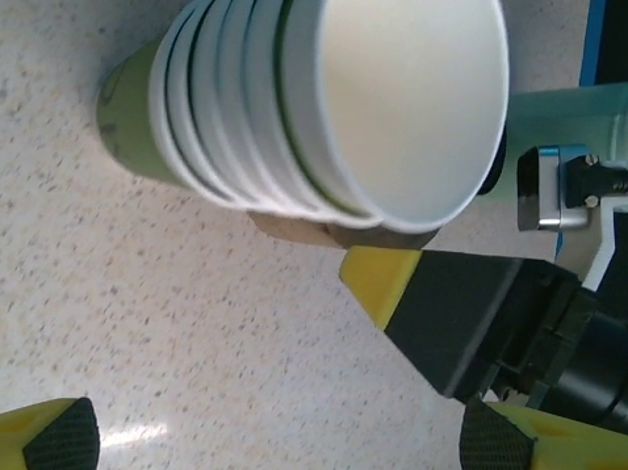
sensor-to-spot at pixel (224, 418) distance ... 35cm.
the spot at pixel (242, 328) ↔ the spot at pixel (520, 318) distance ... 20cm.
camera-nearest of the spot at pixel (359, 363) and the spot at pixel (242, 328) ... The spot at pixel (242, 328).
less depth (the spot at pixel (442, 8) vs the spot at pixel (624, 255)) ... The spot at pixel (442, 8).
